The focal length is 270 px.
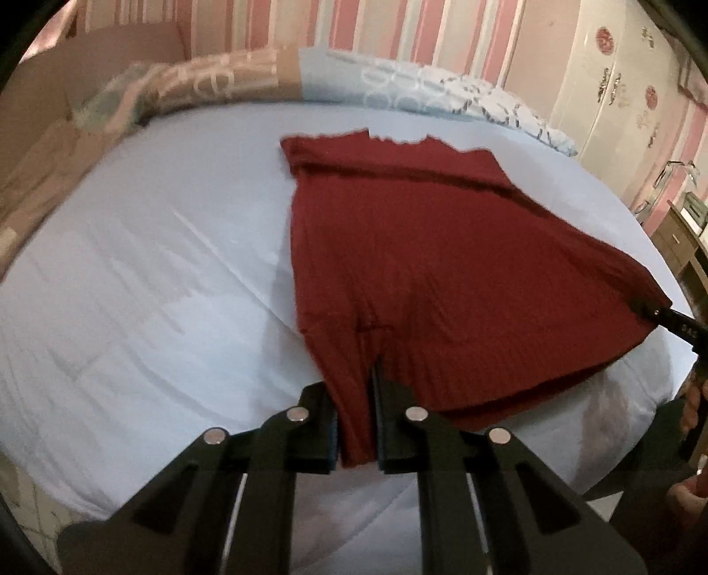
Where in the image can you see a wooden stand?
(682, 239)

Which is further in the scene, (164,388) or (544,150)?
(544,150)

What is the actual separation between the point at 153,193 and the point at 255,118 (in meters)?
0.386

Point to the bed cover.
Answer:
(132,288)

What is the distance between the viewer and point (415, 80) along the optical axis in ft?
2.279

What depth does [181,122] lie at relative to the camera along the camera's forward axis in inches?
22.42

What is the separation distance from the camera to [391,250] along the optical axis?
23.6 cm

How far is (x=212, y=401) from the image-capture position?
17.0 cm

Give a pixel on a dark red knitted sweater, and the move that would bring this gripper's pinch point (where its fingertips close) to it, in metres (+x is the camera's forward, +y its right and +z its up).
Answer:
(442, 265), offset (0.100, 0.079, 0.057)

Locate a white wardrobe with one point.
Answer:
(620, 89)

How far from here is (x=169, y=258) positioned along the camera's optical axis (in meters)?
0.245

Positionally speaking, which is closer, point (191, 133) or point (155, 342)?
point (155, 342)

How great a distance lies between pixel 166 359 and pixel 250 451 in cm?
17.1

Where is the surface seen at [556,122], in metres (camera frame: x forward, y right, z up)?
(1.042, 1.196, 0.989)

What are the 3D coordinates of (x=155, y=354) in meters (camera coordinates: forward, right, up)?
(0.182, -0.167, -0.055)

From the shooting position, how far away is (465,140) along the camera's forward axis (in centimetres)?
62.7

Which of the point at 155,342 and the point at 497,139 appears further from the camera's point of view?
the point at 497,139

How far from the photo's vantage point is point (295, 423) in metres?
0.073

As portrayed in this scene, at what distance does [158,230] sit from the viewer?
27.1 cm

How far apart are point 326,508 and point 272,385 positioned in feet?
0.323

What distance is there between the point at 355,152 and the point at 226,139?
0.306m
